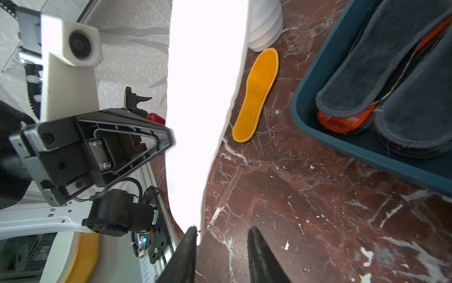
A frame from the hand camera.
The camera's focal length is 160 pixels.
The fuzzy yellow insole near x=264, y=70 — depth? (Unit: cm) 38.1 centimetres.
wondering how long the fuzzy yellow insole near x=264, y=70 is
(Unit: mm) 235 millimetres.
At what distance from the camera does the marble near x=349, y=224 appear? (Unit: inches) 7.6 inches.
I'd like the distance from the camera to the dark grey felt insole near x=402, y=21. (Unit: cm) 20.2 centimetres.
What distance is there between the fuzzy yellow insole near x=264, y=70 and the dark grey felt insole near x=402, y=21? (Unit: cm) 22.0 centimetres.
